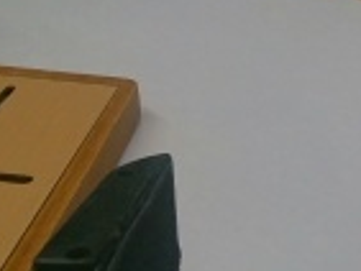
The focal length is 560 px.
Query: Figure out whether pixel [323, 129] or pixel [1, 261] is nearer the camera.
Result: pixel [1, 261]
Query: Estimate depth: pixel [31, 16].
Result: 16.4 inches
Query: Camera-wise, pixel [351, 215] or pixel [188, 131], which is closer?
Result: pixel [351, 215]
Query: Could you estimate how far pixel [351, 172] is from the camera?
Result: 10.3 inches
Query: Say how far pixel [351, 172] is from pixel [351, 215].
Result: 1.2 inches
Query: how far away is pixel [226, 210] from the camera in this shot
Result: 9.6 inches
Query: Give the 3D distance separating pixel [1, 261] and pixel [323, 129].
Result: 6.7 inches
